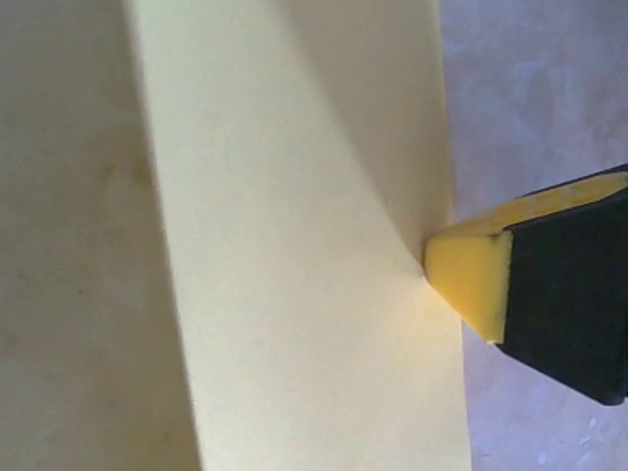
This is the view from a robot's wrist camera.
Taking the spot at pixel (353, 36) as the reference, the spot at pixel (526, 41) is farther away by 5.6 centimetres.
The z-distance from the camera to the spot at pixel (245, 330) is 16.1 centimetres.
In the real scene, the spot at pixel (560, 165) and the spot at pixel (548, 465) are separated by 13.2 centimetres, point to point.
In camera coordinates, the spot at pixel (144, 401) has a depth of 14.4 centimetres.
